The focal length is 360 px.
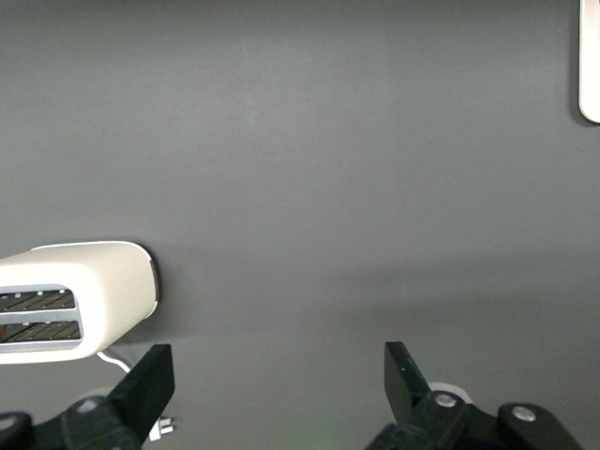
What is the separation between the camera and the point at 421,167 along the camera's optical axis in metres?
0.55

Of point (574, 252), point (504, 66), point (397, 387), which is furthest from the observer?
point (574, 252)

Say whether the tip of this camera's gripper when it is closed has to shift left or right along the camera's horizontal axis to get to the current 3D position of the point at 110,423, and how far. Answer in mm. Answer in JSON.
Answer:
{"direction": "left", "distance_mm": 42}

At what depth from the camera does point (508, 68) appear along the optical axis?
0.52 m

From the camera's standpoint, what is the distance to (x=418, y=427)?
8.9cm

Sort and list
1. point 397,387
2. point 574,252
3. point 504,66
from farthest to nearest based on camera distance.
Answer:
point 574,252
point 504,66
point 397,387

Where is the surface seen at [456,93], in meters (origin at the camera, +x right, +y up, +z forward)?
(0.226, 0.200, 0.532)

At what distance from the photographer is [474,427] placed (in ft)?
0.33

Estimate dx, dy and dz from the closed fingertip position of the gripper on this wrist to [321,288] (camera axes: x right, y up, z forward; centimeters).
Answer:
(4.0, -3.4, 43.0)

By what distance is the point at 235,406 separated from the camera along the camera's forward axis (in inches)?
25.18

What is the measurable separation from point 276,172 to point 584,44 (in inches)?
18.58

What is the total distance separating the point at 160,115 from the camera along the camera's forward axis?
56.6cm

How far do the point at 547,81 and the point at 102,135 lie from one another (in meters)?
0.68

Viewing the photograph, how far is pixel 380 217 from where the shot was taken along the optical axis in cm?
56.9

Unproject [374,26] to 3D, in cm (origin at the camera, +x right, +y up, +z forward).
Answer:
(10.4, 29.5, 52.5)

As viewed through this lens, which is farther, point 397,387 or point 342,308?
point 342,308

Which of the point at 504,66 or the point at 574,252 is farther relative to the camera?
the point at 574,252

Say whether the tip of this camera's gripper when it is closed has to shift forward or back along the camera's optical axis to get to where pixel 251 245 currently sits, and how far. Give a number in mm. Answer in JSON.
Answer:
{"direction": "forward", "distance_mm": 426}

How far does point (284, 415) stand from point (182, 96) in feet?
1.84

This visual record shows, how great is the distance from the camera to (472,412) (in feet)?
0.34

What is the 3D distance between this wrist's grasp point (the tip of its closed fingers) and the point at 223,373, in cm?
52.0

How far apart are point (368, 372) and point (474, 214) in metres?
0.31

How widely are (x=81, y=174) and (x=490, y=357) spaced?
2.417ft

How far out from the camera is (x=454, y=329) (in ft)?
1.94

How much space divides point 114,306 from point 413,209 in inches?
17.87

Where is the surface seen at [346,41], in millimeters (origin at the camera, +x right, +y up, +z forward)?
(64, 275, 531)
